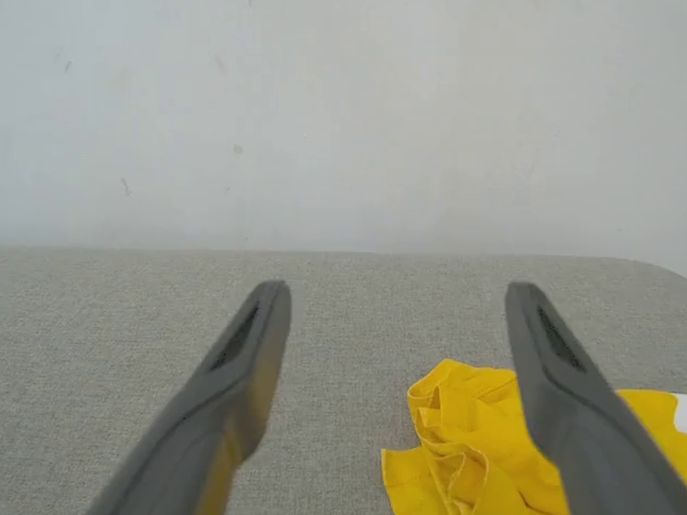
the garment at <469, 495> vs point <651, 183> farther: point <651, 183>
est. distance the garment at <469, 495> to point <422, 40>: 40.4 centimeters
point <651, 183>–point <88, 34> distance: 59.0 centimeters
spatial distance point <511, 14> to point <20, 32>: 45.4 centimeters
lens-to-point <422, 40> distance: 49.6 centimeters
